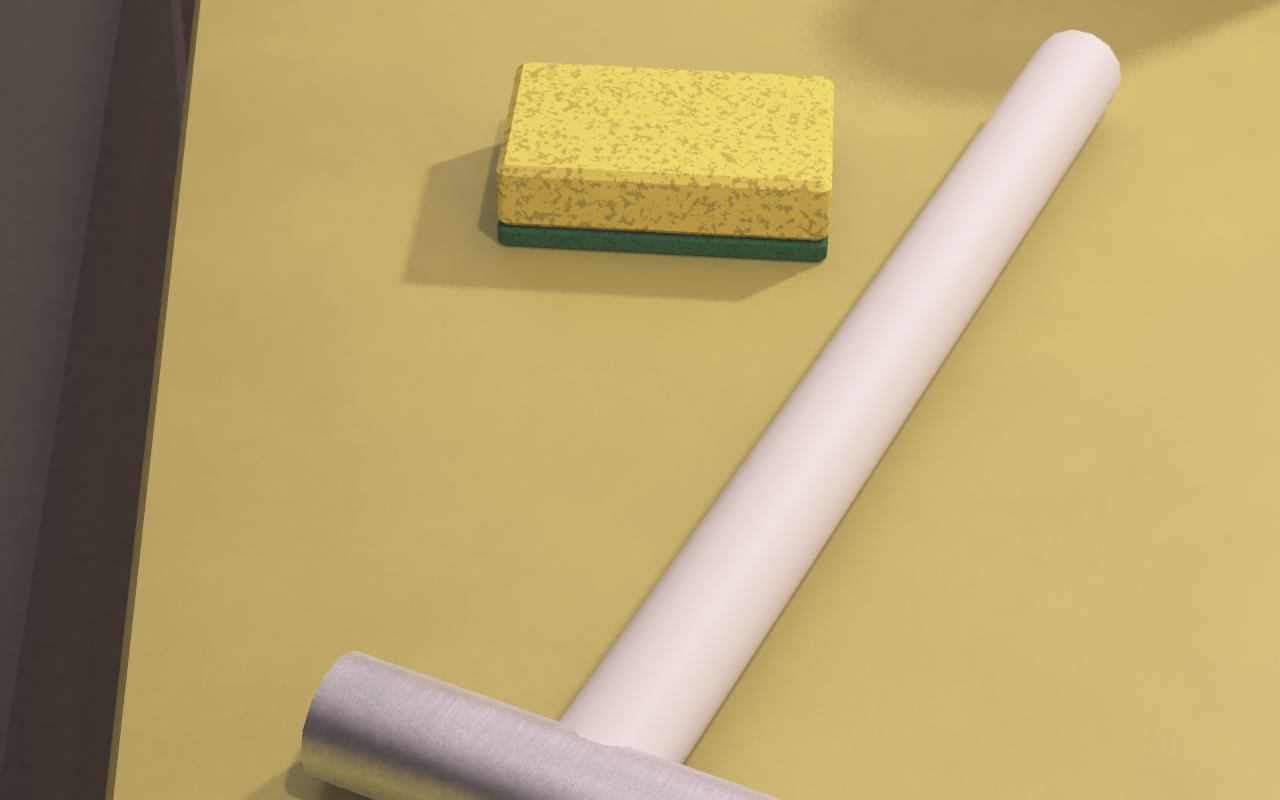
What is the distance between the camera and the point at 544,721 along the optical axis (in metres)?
0.524

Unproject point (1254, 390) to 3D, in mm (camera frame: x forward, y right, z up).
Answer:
(655, 149, 2)

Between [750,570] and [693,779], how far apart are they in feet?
0.212

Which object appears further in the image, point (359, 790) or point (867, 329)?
point (867, 329)

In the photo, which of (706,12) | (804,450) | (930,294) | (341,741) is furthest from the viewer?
(706,12)

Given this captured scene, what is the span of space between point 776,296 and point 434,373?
91 mm

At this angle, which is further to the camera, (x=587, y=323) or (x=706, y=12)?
(x=706, y=12)

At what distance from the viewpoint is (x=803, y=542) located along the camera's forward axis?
0.578 m

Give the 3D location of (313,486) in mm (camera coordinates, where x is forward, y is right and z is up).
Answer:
(619, -75, -20)

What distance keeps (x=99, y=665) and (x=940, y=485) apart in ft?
0.836

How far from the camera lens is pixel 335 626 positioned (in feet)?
1.908

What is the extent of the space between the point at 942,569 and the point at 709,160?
0.141 meters

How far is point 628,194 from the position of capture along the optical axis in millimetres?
685

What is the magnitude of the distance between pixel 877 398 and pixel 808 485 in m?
0.037

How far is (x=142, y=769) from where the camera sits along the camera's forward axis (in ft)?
1.793

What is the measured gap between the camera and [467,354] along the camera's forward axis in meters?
0.661

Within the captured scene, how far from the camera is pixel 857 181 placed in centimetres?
72.6

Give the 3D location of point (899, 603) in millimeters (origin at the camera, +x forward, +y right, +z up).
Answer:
(591, 57, -45)

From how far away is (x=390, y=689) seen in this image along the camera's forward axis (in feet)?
1.734

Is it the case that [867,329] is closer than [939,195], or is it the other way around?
[867,329]

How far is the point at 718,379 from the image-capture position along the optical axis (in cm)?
65.4

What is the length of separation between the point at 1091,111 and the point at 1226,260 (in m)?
0.057

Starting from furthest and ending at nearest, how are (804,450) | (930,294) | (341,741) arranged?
(930,294) → (804,450) → (341,741)
